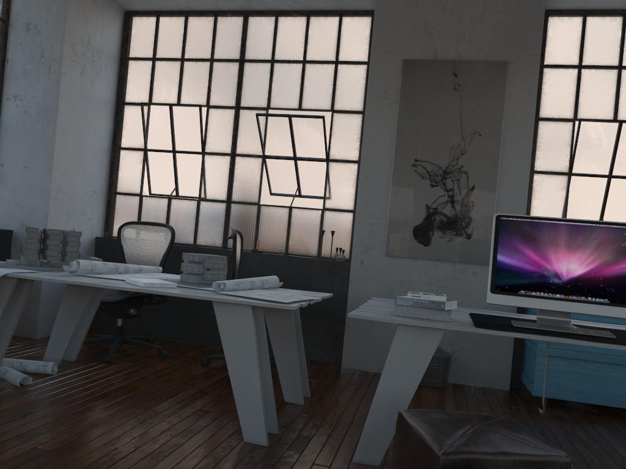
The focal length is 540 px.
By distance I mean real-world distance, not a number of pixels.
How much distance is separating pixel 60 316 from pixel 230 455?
1938 mm

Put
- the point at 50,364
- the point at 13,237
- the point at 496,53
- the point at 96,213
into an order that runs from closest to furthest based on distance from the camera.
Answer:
the point at 50,364 → the point at 496,53 → the point at 13,237 → the point at 96,213

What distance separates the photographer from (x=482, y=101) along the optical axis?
172 inches

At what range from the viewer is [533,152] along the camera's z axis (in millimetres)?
4562

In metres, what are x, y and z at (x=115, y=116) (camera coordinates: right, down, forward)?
(-1.96, -1.32, 5.40)

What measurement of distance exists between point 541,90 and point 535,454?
3717mm

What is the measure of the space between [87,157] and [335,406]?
333cm

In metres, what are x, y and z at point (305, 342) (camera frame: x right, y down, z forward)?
(-0.07, 0.83, 4.82)

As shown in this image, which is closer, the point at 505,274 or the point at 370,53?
the point at 505,274

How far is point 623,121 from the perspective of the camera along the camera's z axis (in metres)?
4.30

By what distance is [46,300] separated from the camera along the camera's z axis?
15.3 ft

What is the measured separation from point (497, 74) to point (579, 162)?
101 cm

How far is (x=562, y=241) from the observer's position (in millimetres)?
2747

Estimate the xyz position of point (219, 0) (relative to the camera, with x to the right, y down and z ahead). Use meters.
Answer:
(-0.86, -2.28, 4.97)

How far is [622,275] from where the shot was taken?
8.72 feet

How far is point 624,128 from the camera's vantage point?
433 cm

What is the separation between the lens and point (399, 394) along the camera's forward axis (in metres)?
2.51

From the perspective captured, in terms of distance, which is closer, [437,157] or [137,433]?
[137,433]

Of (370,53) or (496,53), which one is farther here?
(370,53)

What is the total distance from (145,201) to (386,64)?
8.67 feet

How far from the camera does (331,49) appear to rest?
4.98 meters

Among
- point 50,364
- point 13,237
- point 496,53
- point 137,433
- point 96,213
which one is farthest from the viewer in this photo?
point 96,213

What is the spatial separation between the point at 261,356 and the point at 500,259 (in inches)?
52.7
